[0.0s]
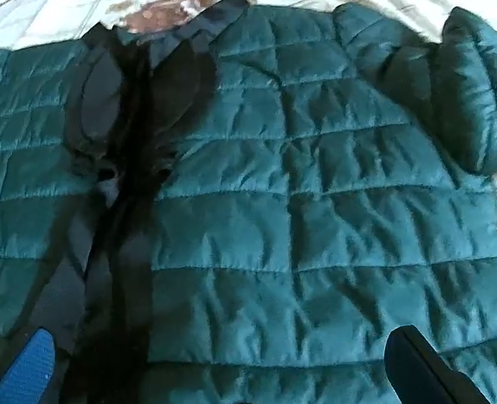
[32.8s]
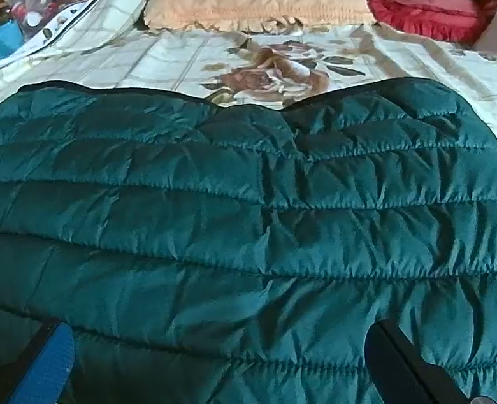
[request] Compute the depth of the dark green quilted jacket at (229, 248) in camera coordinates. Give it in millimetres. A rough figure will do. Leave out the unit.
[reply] 183
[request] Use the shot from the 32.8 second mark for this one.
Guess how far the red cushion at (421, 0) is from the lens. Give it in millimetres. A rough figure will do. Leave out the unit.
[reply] 898
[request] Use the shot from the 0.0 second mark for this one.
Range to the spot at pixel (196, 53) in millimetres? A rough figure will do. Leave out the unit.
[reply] 303
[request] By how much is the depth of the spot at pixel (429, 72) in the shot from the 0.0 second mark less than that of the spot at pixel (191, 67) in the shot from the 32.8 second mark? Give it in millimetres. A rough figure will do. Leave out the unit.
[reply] 396
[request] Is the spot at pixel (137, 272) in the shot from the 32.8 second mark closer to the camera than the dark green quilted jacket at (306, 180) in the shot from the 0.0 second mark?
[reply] Yep.
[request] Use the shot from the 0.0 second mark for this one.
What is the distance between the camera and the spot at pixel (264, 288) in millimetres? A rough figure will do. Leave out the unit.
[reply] 174
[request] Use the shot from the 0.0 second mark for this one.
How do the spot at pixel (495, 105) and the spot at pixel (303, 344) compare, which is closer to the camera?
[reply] spot at pixel (303, 344)
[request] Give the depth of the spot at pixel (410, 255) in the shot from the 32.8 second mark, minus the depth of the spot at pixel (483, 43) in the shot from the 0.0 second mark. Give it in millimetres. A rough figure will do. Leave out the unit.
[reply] -60
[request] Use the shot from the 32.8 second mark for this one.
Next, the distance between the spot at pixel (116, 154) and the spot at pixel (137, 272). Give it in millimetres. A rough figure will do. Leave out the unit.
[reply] 84
